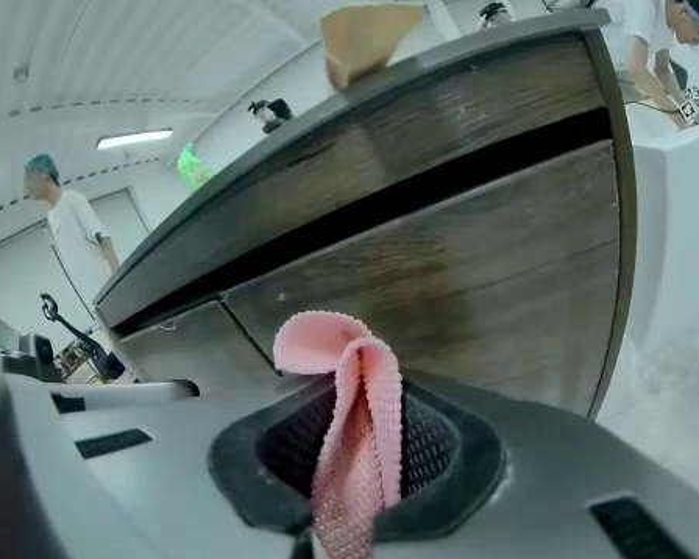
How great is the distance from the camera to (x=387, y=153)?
133 mm

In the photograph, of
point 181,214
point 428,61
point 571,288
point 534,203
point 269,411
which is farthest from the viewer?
point 181,214

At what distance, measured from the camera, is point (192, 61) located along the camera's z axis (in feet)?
6.19

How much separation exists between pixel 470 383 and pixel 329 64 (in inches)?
11.81

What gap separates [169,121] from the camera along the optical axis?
2.61 m

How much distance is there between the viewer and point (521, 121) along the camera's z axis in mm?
104

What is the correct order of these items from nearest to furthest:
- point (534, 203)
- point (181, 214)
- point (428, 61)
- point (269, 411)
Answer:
point (269, 411), point (428, 61), point (534, 203), point (181, 214)

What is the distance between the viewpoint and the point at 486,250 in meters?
0.15

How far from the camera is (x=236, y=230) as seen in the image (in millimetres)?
183

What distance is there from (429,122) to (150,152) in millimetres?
5241

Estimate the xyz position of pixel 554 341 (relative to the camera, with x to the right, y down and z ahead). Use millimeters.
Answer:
(194, 65, 181)

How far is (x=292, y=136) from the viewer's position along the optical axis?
135 mm

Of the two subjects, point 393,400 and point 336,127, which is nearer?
point 393,400

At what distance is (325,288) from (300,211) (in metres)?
0.07

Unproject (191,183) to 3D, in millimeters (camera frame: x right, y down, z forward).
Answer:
(-414, -237, 519)

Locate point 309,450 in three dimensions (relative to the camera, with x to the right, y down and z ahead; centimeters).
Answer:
(-1.5, 6.4, 8.0)

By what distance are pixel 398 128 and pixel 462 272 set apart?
111 millimetres

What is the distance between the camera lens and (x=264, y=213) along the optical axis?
0.17 m

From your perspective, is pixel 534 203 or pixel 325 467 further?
pixel 534 203

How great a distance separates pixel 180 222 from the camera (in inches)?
7.52

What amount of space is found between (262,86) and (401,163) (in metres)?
4.40

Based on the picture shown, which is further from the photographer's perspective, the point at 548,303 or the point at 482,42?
the point at 548,303

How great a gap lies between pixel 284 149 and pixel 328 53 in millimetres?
66
